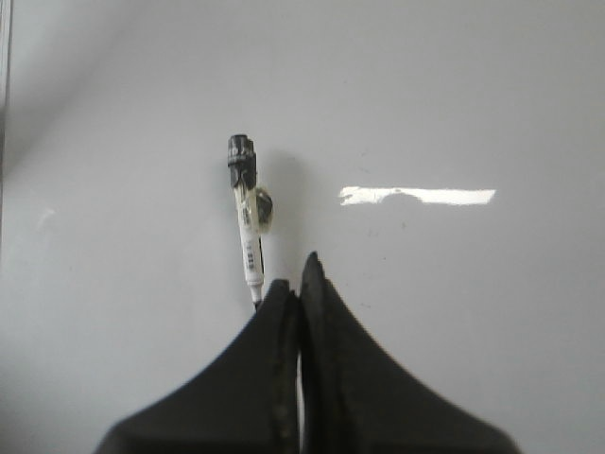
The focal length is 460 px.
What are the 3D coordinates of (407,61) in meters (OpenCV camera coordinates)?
(0.083, -0.115, 0.371)

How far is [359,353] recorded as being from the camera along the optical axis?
83mm

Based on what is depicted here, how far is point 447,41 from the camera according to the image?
1.216 ft

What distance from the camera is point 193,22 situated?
1.241 ft

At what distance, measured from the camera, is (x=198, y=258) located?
366 millimetres

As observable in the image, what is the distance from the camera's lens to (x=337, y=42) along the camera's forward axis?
37.3 cm

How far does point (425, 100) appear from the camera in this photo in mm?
369

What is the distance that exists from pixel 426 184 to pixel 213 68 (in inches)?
7.66

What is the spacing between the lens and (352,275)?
0.36m

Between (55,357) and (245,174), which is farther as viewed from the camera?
(55,357)

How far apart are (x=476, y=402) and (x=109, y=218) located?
319 mm

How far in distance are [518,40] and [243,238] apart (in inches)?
10.46

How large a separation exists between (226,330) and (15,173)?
0.21m

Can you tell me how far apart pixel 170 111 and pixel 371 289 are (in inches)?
8.44

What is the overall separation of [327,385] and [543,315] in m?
0.34

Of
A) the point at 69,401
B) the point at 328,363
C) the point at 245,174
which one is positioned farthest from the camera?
the point at 69,401

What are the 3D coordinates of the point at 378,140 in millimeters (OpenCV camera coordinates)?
(60, -52, 368)

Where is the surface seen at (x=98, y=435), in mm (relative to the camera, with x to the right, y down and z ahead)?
(-158, 177, 361)

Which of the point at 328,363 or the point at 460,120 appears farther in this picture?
the point at 460,120

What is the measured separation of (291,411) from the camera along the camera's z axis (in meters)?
0.07

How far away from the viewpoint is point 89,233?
0.37 metres

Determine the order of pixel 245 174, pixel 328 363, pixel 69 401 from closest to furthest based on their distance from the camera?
pixel 328 363 < pixel 245 174 < pixel 69 401

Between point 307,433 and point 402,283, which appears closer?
point 307,433
